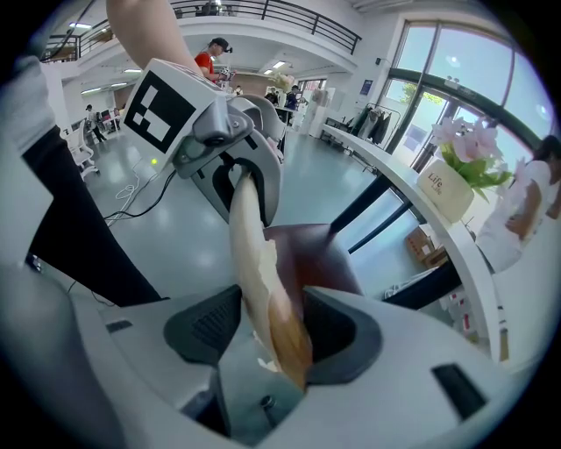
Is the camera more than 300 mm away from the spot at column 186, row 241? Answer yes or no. Yes
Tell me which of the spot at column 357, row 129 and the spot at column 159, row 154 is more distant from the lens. spot at column 357, row 129
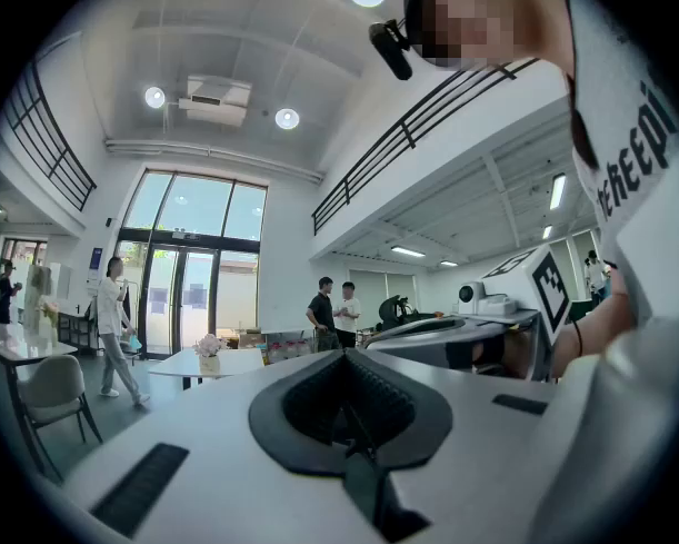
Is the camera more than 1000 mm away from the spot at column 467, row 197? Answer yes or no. Yes
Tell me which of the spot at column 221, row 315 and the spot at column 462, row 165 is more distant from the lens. spot at column 221, row 315
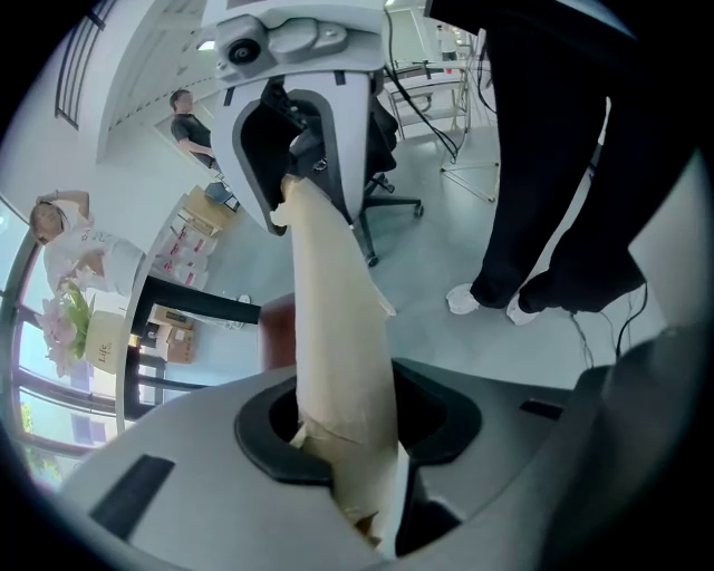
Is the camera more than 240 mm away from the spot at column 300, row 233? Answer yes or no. No
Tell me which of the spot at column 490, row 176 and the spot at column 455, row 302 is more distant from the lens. spot at column 490, row 176
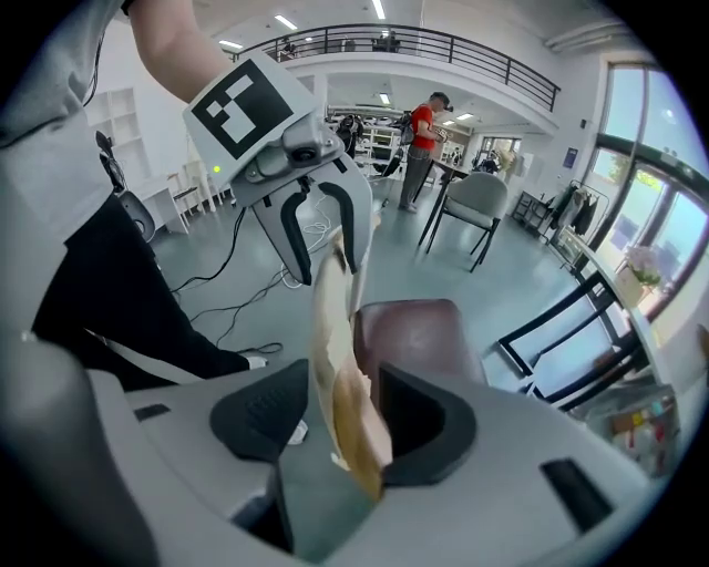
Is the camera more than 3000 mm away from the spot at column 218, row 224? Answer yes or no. No
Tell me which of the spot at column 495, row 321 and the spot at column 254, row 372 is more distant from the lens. spot at column 495, row 321
